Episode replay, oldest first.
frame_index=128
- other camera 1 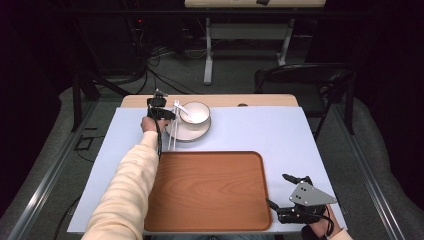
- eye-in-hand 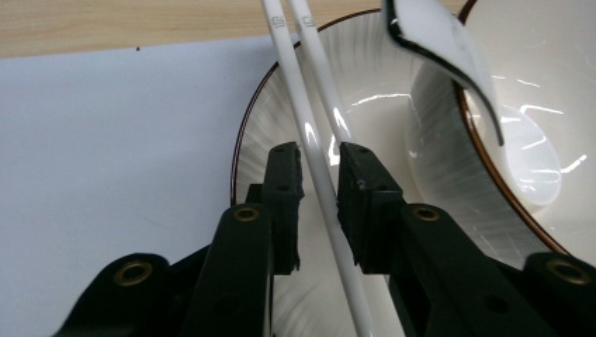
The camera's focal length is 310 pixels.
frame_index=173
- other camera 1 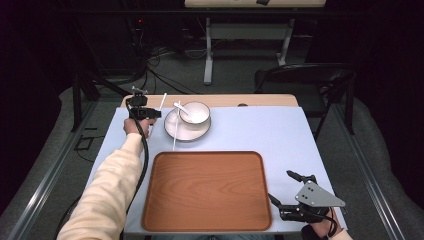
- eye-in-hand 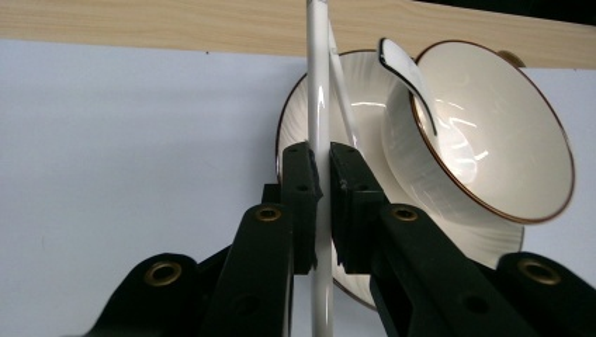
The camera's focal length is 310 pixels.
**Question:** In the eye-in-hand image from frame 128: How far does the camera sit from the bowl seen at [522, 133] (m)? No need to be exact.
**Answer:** Roughly 0.13 metres

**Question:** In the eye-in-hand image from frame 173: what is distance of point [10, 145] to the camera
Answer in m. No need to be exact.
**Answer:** Roughly 0.16 metres

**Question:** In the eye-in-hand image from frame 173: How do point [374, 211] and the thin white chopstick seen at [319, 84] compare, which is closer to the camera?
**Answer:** Point [374, 211]

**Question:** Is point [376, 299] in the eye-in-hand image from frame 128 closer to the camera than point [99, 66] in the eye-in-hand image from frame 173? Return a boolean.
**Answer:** True

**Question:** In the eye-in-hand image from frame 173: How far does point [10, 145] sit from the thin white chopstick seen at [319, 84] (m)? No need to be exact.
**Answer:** Roughly 0.17 metres

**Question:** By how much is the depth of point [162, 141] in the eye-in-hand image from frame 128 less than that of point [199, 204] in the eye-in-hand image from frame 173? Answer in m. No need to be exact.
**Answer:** 0.04 metres

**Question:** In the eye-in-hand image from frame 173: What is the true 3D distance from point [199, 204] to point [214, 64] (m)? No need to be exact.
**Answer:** Roughly 0.10 metres

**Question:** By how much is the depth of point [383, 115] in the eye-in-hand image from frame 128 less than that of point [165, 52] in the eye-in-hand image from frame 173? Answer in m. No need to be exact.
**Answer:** 0.05 metres

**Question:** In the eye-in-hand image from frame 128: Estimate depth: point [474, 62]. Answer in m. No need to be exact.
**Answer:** Roughly 0.08 metres

